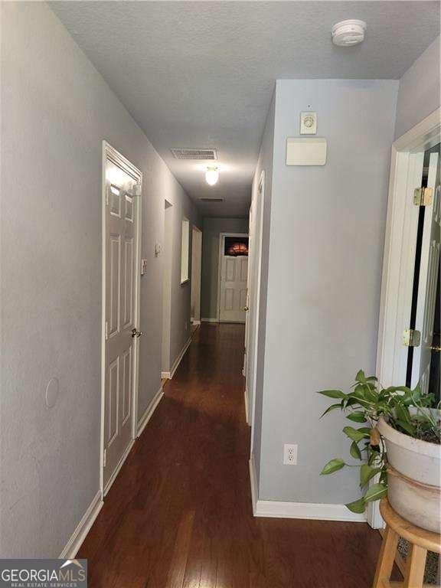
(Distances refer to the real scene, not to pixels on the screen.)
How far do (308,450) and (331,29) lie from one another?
6.81ft

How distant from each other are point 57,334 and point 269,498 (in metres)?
1.51

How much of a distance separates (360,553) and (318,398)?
2.53ft

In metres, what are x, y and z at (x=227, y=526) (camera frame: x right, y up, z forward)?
(0.04, -1.28, 2.07)

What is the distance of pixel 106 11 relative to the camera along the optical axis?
1489mm

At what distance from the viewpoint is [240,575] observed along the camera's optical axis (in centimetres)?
174

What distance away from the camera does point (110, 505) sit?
87.0 inches

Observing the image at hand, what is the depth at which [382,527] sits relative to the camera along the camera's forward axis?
2.07 meters

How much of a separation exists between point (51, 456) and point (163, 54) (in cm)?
191

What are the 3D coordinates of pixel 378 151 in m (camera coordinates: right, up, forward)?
(0.85, 0.77, 2.02)

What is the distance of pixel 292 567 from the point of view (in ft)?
5.90

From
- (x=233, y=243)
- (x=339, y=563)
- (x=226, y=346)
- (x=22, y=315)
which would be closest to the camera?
(x=22, y=315)

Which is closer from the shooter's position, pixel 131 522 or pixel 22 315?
pixel 22 315

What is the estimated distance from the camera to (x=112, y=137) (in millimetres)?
2275

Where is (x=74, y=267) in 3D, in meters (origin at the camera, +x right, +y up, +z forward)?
(-0.70, 0.13, 1.79)

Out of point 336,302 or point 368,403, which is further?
point 336,302

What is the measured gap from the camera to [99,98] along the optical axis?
204 cm

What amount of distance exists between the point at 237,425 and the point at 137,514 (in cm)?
137

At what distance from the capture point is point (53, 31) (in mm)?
1521

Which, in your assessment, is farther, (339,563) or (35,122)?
(339,563)

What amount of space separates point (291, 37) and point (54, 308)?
60.7 inches

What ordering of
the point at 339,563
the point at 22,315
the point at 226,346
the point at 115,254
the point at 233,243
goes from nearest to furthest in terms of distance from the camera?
the point at 22,315 → the point at 339,563 → the point at 115,254 → the point at 226,346 → the point at 233,243

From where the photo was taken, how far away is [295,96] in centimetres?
200
